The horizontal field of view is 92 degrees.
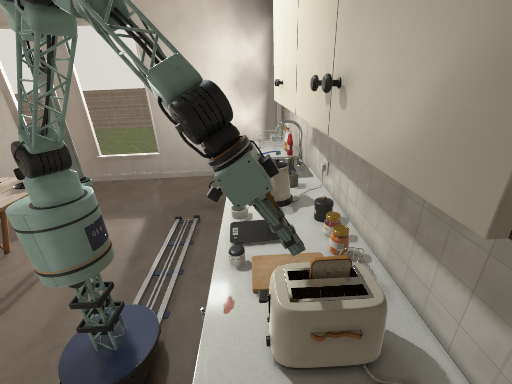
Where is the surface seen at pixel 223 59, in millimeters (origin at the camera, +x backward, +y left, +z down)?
(-3789, 500, -2039)

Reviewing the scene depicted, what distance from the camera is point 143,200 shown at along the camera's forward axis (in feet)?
12.012

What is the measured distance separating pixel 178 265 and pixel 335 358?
75.84 inches

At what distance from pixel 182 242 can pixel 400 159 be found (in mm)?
2585

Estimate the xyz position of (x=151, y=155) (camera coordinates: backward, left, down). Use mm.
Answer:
(-4362, 1851, -646)

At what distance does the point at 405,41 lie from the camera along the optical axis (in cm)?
26.7

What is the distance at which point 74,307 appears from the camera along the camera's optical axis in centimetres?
116.5

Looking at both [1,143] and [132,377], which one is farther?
[1,143]

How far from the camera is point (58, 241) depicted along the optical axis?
0.948 metres

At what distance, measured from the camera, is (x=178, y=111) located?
393mm

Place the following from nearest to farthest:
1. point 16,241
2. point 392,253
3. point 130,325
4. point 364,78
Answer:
point 364,78, point 392,253, point 130,325, point 16,241

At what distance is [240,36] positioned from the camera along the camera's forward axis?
367.4 cm

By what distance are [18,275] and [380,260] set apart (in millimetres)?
3025

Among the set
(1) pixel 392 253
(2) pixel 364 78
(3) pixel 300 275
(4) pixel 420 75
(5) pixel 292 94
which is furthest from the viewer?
(5) pixel 292 94

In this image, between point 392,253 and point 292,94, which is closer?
point 392,253

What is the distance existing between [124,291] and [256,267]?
5.527 feet

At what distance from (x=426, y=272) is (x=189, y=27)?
4.197m

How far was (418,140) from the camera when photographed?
0.255 m

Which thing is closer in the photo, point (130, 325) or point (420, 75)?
point (420, 75)

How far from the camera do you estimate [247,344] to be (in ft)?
2.122

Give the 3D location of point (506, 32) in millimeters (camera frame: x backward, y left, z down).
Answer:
(-164, -167, -106)

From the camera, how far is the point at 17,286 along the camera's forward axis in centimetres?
214.4

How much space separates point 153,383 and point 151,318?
0.339 meters
